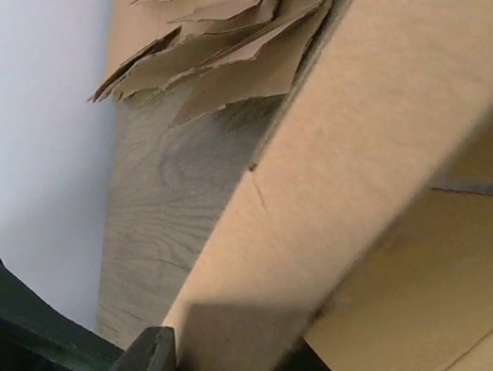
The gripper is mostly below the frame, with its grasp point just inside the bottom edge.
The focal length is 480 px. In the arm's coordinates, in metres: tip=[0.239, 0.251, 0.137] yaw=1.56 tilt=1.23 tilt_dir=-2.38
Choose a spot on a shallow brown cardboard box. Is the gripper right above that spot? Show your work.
Shallow brown cardboard box: at (435, 43)
Where the gripper would land: (218, 354)
Gap right in the picture ≈ 0.060 m
Gap up in the picture ≈ 0.035 m
Picture right, in the arm's axes = (cos(yaw), sin(yaw)) = (cos(1.56), sin(1.56)) = (0.011, 1.000)
Picture up, in the arm's axes = (-sin(yaw), cos(yaw)) = (-1.000, 0.011)
Move = gap right · picture right + gap up · picture up = 0.060 · (0.011, 1.000) + 0.035 · (-1.000, 0.011) = (-0.034, 0.060) m
Goal = tip + move = (0.239, 0.251) + (-0.034, 0.060) = (0.205, 0.311) m
Length of the move = √((-0.034)² + 0.060²) = 0.069 m
Lined up (within 0.02 m)? 0.069 ≥ 0.02, so no
